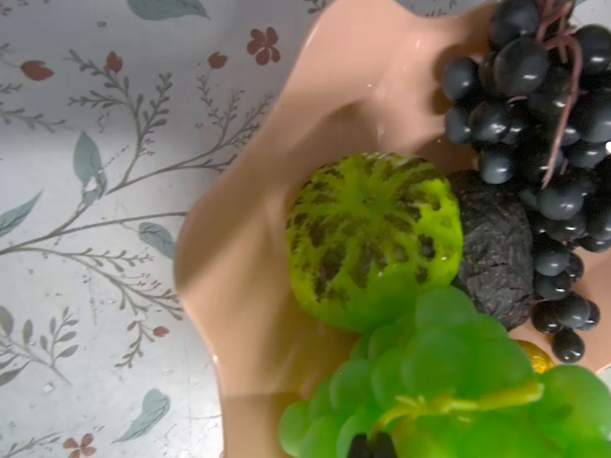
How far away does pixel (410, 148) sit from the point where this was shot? I'd estimate 20.1 centimetres.
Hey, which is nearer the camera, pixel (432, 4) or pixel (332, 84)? The closer one is pixel (332, 84).
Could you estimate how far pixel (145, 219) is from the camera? 19.3 centimetres, roughly.
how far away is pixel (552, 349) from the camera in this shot That's 20.9 centimetres.
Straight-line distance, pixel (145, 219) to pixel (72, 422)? 9.1 centimetres
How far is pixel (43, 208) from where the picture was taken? It's about 18.3 centimetres away.
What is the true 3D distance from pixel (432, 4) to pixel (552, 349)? Roughly 20.1 centimetres.
